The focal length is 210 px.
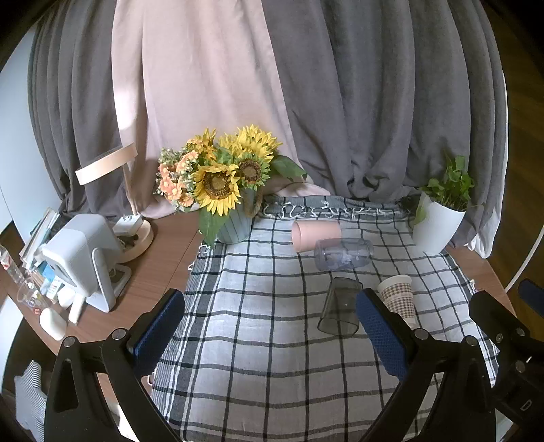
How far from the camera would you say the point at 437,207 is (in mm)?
369

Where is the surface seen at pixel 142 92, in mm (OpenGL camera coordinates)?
(-362, 396, -416)

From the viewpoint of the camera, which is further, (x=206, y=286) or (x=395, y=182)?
(x=395, y=182)

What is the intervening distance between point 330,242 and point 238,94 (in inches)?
15.99

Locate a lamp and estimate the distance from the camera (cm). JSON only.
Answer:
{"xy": [147, 237], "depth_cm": 51.1}

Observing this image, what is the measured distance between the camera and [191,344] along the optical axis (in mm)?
306

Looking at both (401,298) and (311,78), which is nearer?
(401,298)

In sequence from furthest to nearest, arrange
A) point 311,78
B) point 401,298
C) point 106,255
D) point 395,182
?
point 395,182, point 311,78, point 106,255, point 401,298

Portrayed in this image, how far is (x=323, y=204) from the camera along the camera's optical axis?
592 millimetres

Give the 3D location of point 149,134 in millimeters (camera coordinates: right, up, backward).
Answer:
(-382, 308, -535)

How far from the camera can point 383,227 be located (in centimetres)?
54.5

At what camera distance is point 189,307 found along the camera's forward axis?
0.369 m

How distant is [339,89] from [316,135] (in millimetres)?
139

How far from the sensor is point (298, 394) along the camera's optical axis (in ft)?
0.784

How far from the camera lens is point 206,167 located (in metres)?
0.324

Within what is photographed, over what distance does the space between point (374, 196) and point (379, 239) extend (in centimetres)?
14.3

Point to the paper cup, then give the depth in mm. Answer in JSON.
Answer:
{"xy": [397, 299], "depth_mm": 298}

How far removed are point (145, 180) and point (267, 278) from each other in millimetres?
523

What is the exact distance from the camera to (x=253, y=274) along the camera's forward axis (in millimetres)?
435
